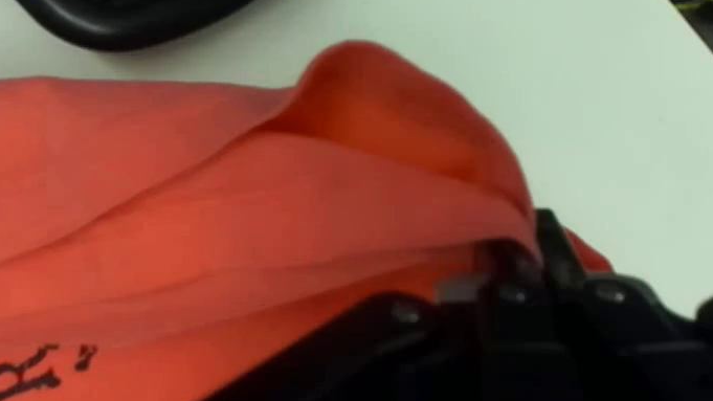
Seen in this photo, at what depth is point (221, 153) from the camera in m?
0.20

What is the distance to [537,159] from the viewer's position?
337 millimetres

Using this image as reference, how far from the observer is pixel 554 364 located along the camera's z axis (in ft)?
0.33

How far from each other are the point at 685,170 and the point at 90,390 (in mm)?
272

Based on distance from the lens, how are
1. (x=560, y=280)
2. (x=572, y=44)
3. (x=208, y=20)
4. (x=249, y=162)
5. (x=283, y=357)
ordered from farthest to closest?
(x=572, y=44) → (x=208, y=20) → (x=249, y=162) → (x=560, y=280) → (x=283, y=357)

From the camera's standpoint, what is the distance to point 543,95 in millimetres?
339

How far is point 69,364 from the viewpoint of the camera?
0.815ft

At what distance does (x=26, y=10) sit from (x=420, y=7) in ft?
0.51

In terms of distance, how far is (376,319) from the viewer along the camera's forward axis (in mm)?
119

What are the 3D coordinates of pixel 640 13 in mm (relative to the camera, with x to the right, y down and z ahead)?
(133, -88, 354)

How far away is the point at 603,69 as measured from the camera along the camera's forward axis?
0.35 m

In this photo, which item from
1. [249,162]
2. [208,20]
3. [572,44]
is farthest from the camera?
[572,44]

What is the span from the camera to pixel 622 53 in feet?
1.15

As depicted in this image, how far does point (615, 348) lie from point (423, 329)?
2.8 cm

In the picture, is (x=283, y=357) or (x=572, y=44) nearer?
(x=283, y=357)

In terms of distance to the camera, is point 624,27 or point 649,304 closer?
point 649,304

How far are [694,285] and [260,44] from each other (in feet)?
0.74

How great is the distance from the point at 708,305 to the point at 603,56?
24.6cm

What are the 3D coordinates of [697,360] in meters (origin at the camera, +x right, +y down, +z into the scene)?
(0.045, 0.021, 0.102)

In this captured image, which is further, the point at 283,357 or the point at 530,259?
the point at 530,259

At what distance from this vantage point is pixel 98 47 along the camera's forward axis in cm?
27.2

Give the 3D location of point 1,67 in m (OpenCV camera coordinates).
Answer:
(-0.130, -0.049, 0.282)
